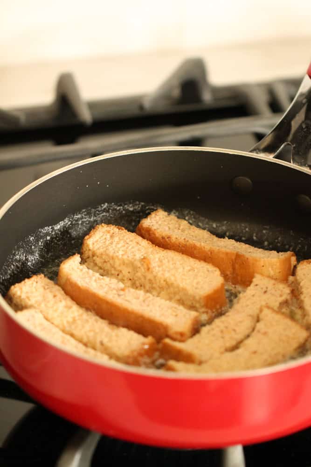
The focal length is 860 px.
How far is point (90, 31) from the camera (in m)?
0.789
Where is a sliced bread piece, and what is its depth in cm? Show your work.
Position in the image: (216, 250)
Opposite edges: (139, 224), (290, 273)
Size in pixels = sqrt((290 - 139)**2 + (273 - 224)**2) = 159 px
True size ~ 10.5 cm
Distance = focal length * true size / size in pixels = 860 * 10.5 / 159 = 56.8 cm
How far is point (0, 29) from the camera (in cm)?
75.7
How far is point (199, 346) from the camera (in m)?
0.486
